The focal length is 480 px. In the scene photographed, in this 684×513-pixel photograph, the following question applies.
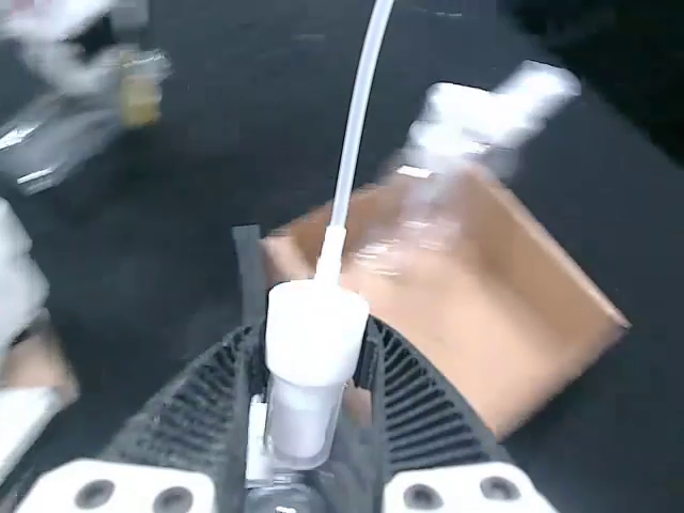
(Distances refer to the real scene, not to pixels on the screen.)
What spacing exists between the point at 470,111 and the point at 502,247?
10.9 centimetres

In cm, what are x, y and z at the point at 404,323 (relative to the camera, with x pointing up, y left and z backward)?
(-4.5, -4.3, -30.2)

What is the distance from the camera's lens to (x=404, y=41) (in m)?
0.417

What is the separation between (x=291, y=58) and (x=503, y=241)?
0.723 ft

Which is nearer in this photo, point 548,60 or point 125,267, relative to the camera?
point 125,267

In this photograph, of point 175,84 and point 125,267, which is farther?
point 175,84

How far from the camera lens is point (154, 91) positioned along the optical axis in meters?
0.337

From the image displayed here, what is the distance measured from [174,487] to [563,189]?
367 mm

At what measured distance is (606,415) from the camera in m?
0.299

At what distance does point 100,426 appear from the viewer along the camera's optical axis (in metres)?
0.255

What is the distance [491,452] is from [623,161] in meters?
0.389

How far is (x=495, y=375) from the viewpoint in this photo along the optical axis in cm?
29.4

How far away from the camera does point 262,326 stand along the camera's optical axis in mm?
120

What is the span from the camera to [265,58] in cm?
38.8

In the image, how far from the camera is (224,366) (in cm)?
10.5

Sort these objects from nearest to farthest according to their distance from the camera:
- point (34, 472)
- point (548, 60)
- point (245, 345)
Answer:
point (245, 345) → point (34, 472) → point (548, 60)

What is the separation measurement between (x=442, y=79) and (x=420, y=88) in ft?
0.077

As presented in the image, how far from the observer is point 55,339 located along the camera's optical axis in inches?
10.61

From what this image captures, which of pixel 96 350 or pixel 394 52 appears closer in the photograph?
pixel 96 350

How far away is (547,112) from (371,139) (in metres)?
0.158

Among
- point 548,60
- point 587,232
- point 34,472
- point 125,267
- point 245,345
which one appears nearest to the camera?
point 245,345

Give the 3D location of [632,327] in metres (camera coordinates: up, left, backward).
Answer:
(-0.051, -0.200, -0.328)

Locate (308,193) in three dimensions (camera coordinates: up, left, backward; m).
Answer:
(0.040, 0.019, -0.336)
